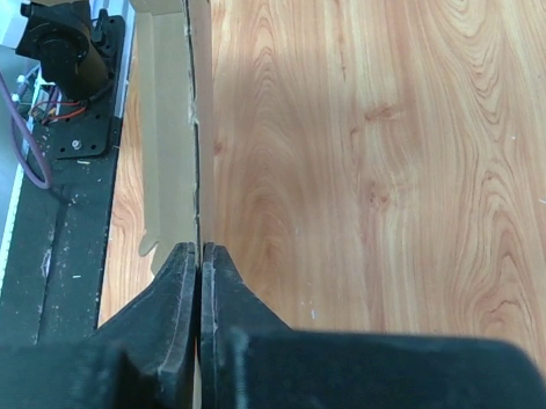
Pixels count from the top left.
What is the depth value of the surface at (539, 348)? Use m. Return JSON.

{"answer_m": 0.424}

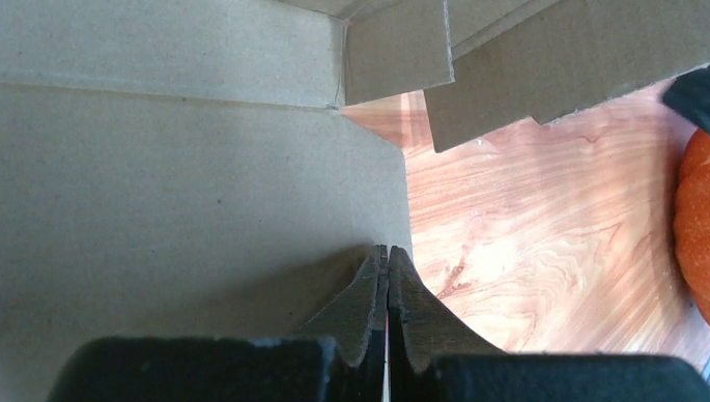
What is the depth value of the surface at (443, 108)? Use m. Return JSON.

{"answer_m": 0.144}

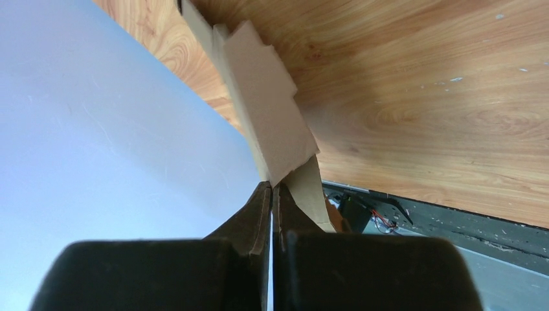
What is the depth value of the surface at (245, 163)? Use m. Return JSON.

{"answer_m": 0.759}

